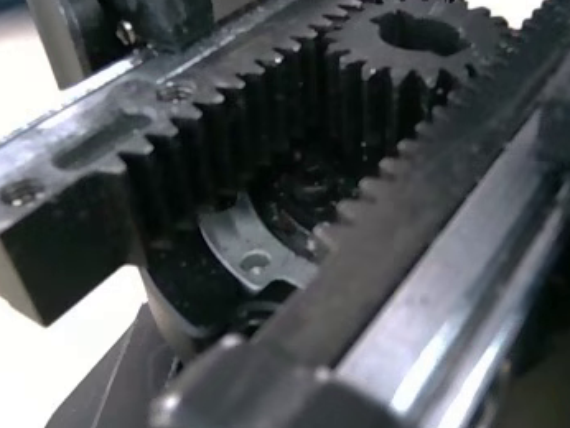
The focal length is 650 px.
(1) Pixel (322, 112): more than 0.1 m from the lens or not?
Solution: no
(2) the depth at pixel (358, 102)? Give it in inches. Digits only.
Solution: 2.6
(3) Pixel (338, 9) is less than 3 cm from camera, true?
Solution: no
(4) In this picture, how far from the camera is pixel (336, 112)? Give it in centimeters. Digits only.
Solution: 6.7
